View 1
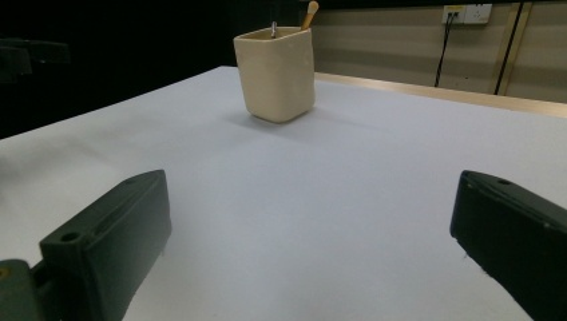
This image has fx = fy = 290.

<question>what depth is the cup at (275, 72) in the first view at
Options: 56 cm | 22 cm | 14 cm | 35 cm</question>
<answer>35 cm</answer>
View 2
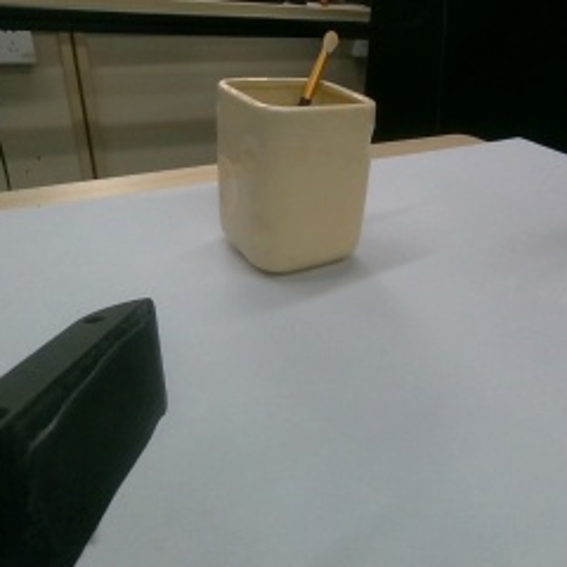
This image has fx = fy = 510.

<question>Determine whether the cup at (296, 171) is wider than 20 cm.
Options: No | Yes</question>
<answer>No</answer>
